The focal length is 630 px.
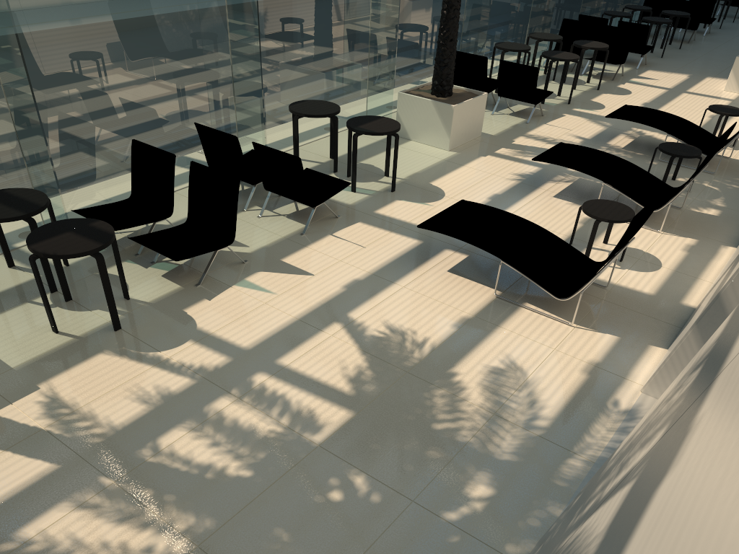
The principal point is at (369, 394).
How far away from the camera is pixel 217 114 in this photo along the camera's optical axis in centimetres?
790

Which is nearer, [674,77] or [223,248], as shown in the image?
[223,248]

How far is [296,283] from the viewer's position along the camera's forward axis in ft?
20.6

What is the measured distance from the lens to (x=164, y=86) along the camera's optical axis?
7.15 m

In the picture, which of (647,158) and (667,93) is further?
(667,93)

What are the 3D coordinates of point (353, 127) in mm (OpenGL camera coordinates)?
(-190, 3275, -7723)

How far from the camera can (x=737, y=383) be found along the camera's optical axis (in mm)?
1356

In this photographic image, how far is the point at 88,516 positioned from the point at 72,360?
5.69 ft

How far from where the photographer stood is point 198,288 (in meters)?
6.13

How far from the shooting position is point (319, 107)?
8.30 metres

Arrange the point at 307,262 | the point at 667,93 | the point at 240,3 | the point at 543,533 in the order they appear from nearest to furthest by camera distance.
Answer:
the point at 543,533 → the point at 307,262 → the point at 240,3 → the point at 667,93

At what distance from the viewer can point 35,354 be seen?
5.21 meters

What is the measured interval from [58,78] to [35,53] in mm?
301

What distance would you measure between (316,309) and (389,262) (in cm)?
122

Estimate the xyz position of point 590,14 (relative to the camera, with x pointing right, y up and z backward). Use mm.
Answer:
(5319, 9125, -15131)

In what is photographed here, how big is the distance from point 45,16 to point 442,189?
187 inches

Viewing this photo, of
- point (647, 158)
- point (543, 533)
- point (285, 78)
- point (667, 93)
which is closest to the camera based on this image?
point (543, 533)

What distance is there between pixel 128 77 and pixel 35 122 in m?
1.42

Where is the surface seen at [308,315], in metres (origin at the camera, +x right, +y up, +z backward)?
(-0.57, 0.73, -5.85)

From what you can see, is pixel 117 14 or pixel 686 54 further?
pixel 686 54

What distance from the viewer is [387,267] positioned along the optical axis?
21.8 feet

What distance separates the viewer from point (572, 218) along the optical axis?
7817 mm

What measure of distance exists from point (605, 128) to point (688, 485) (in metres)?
11.3
